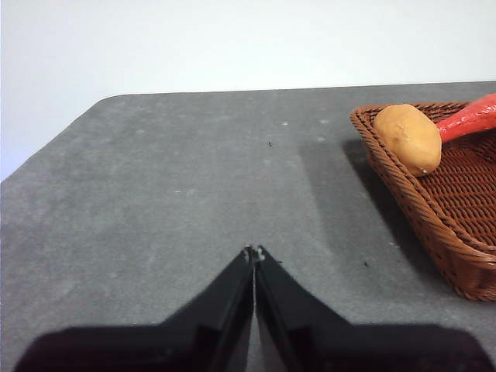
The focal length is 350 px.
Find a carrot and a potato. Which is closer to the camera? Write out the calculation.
Carrot: pixel (469, 118), depth ≈ 40.8 cm
Potato: pixel (408, 139), depth ≈ 36.3 cm
Depths: 36.3 < 40.8
Closer to the camera: potato
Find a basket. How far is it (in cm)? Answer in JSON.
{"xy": [434, 210], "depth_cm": 25.5}
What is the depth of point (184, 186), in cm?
41.6
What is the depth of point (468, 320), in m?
0.248
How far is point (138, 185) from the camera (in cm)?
41.9
